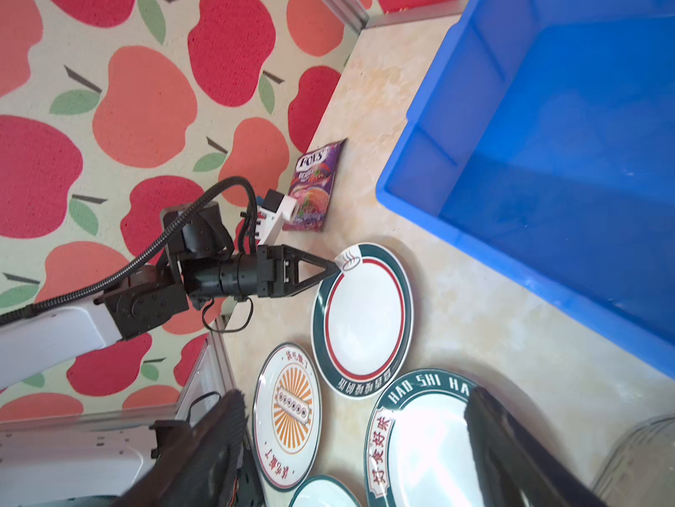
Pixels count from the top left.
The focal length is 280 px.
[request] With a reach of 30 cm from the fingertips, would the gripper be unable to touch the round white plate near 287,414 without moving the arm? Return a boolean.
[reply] true
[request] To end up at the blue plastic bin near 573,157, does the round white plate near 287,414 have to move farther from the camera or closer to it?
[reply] closer
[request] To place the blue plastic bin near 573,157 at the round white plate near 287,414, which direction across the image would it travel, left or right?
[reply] left
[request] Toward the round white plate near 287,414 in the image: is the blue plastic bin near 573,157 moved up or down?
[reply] down
